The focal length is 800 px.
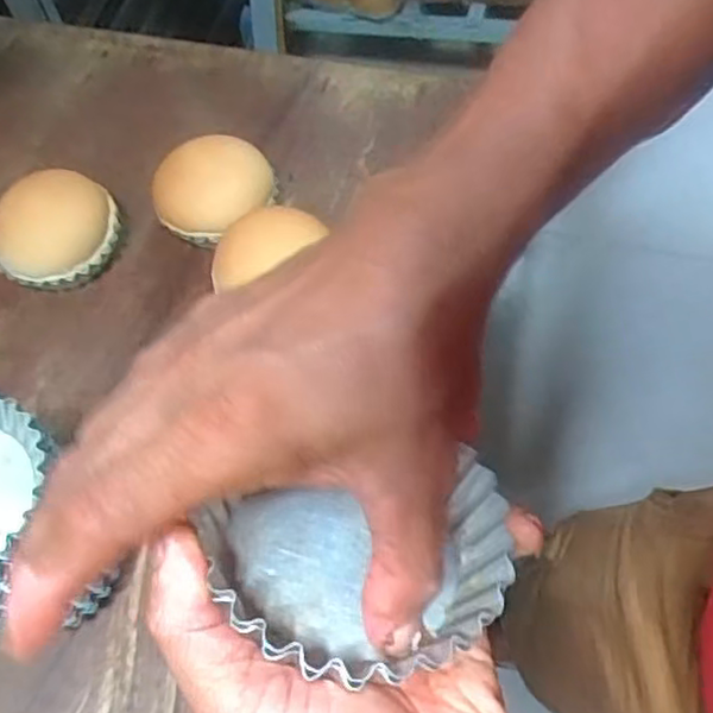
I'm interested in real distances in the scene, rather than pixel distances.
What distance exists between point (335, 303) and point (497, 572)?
0.101 m

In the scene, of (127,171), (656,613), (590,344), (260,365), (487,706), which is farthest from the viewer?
(590,344)

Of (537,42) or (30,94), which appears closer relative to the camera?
(537,42)

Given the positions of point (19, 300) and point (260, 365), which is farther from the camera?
point (19, 300)

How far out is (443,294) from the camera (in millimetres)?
227

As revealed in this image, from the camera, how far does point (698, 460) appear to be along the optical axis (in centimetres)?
130.0

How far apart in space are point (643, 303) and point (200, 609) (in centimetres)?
127.6

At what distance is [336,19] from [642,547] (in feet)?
3.448

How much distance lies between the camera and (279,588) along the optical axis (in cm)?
25.8

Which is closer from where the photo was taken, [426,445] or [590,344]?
[426,445]

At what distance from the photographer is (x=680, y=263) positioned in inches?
55.14

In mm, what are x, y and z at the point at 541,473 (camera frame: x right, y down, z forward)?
(293, 185, 1260)

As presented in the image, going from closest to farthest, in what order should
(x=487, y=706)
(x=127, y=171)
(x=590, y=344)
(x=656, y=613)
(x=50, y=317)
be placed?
(x=487, y=706), (x=656, y=613), (x=50, y=317), (x=127, y=171), (x=590, y=344)

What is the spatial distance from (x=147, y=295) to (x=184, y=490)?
1.519 feet

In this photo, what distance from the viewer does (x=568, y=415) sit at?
1.302 m

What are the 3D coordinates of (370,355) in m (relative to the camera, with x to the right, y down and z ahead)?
(0.004, 0.000, 0.219)

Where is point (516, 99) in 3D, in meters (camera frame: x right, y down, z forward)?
(0.051, -0.083, 0.257)

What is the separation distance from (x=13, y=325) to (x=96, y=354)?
0.072 metres

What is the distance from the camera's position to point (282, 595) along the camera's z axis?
25.7cm

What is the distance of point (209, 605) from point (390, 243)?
0.379 feet

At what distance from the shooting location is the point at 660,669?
1.625 feet

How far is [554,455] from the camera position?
1273mm

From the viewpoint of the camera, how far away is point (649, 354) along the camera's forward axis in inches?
53.17
